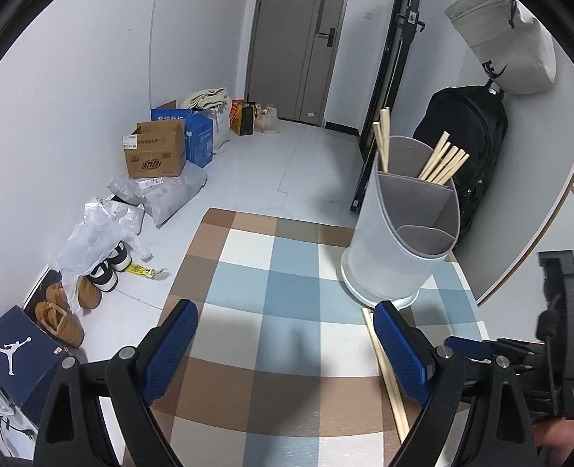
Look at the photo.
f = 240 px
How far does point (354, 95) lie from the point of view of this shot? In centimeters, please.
The camera is 200.5 centimeters from point (354, 95).

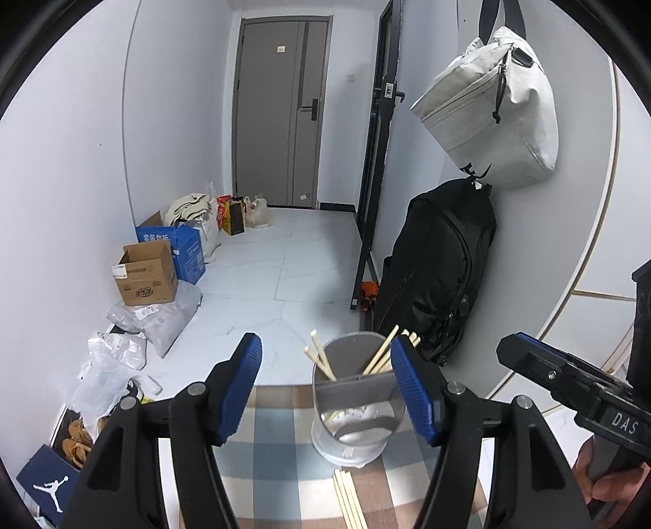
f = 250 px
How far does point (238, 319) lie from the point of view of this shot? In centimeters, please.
The camera is 110.7 centimeters from point (238, 319).

